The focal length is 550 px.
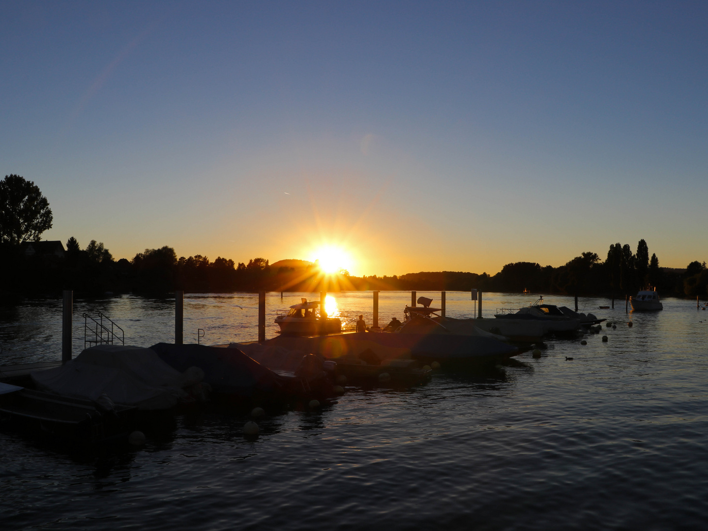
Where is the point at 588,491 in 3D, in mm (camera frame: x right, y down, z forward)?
(5312, 5132, 12490)

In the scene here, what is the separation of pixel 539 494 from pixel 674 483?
368 centimetres

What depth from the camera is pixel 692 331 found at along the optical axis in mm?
56402

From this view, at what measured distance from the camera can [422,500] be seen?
1191 cm

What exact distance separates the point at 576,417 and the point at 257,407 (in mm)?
11423

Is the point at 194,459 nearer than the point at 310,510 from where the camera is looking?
No

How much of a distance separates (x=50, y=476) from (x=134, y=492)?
2.73m

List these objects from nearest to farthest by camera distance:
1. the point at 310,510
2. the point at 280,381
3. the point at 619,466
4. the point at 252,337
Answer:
the point at 310,510 < the point at 619,466 < the point at 280,381 < the point at 252,337

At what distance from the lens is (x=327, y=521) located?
1097 cm

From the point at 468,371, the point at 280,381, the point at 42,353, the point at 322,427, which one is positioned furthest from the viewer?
the point at 42,353

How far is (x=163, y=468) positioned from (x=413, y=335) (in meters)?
20.2

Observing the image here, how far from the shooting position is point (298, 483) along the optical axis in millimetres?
13094

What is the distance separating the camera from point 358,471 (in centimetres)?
1379

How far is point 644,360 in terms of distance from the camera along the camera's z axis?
35.3 m

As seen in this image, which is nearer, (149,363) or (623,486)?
(623,486)

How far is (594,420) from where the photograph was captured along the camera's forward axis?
19099mm

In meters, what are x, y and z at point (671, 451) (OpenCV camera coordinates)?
(9.04, 5.29, 15.69)

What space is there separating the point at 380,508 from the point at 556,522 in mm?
3495

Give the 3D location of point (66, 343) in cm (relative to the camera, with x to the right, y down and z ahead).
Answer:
(-1304, 355, 2508)

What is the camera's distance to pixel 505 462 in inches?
571

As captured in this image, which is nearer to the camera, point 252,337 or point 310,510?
point 310,510

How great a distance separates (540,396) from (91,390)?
1763 cm

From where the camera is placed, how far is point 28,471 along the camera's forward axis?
45.9 feet
